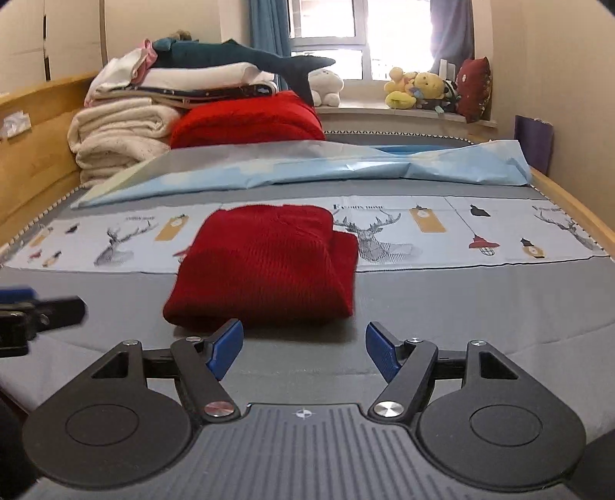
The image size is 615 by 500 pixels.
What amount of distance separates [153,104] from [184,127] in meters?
0.24

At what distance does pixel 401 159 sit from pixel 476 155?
0.29 m

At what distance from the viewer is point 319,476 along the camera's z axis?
0.04 metres

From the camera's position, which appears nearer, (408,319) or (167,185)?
(408,319)

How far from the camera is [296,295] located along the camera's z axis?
348 mm

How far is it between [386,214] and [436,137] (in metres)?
1.00

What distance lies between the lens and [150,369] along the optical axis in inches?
3.21

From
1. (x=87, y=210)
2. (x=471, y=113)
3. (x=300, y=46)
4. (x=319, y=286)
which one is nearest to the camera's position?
(x=319, y=286)

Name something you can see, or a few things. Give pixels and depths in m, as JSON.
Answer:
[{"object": "red blanket", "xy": [250, 119], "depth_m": 0.892}, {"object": "bed", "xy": [480, 303], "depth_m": 0.393}, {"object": "dark plush shark", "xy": [246, 57], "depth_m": 0.959}, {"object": "dark red cushion", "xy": [474, 89], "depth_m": 1.153}, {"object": "printed strip", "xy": [423, 230], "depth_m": 0.587}]

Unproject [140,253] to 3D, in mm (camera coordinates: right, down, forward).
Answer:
(-382, -6, 576)

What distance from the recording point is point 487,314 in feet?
1.22

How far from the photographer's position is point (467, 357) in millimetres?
77

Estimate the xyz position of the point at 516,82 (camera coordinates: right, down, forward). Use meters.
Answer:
(1.122, -0.930, 1.019)

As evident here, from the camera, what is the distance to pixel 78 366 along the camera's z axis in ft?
1.03

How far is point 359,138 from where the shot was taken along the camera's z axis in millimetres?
1288

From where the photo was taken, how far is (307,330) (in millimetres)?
384

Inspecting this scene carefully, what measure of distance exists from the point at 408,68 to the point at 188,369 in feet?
8.10

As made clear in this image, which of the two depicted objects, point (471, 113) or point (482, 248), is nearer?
point (482, 248)
